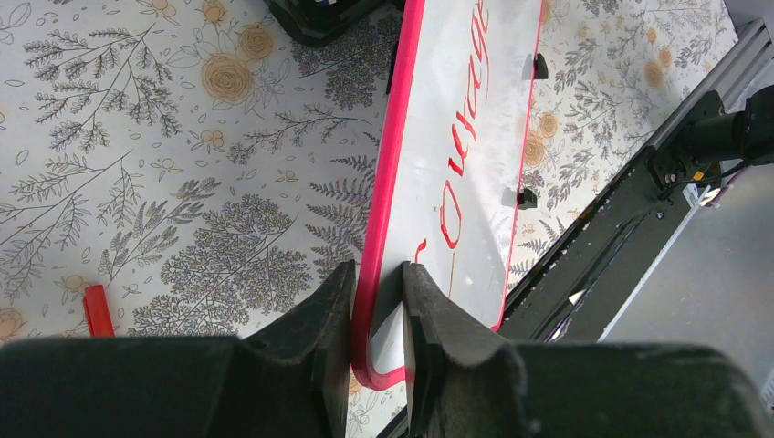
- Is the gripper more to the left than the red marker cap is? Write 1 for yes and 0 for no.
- 0
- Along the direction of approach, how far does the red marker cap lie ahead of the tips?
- 5.4cm
